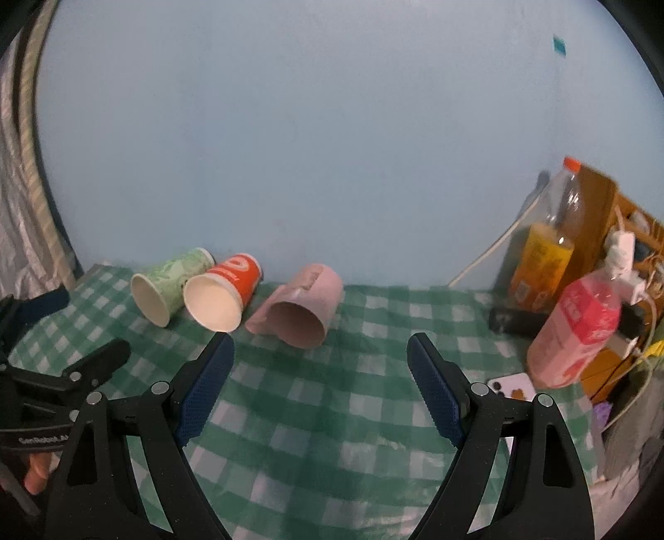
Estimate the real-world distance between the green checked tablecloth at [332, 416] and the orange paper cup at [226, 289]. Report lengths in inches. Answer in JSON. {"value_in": 7.3}
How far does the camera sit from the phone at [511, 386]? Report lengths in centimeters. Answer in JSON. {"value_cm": 22.7}
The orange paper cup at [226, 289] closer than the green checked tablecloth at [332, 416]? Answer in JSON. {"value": false}
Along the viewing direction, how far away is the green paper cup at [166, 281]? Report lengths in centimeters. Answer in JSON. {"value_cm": 30.1}
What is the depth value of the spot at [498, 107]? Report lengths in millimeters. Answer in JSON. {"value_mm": 233}
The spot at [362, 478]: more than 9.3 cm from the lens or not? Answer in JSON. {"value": true}
